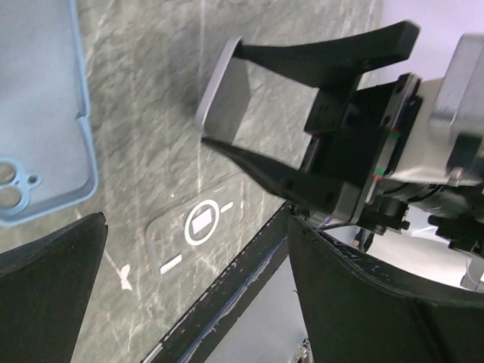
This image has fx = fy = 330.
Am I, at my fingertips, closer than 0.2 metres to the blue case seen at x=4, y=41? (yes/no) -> yes
